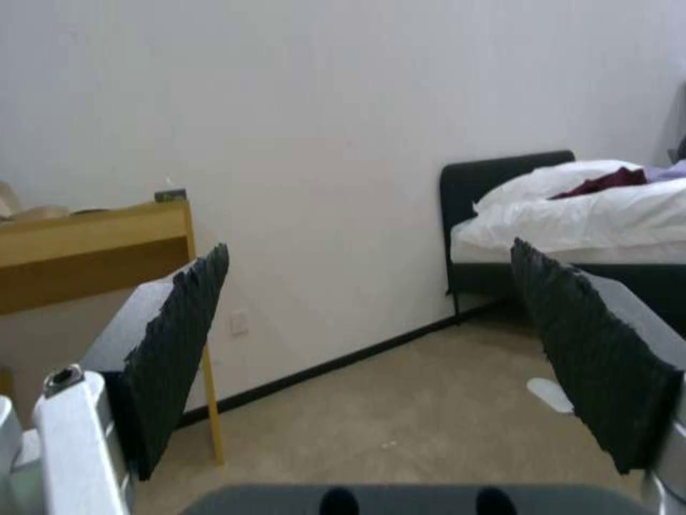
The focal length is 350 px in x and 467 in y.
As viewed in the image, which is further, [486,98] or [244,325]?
[486,98]

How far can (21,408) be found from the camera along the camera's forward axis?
1366 millimetres

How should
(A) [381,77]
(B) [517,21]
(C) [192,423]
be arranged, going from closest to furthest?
(C) [192,423] → (A) [381,77] → (B) [517,21]

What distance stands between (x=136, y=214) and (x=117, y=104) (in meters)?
0.567

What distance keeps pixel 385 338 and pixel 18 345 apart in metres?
1.671

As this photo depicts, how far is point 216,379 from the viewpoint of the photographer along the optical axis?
1669 mm

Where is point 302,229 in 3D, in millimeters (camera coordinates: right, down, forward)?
(-217, -116, 1835)

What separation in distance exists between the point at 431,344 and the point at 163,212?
1.461 m

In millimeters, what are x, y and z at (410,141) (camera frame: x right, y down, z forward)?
(398, -524, 2087)

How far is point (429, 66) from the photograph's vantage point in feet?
6.953

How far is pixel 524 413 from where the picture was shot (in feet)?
3.956

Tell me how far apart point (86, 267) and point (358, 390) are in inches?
47.29

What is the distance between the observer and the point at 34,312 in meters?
1.399

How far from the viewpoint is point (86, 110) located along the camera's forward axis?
145.5cm

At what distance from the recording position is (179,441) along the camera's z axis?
147.2 centimetres

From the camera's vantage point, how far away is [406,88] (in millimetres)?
2064

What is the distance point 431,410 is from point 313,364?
2.376 feet

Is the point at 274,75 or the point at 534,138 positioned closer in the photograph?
the point at 274,75

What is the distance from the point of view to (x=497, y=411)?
4.088ft

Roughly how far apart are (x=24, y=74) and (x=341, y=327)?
159.8 centimetres

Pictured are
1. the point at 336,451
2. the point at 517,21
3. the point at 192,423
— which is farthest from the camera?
the point at 517,21

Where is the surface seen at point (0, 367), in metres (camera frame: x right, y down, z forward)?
(-1.340, 0.317, 1.357)
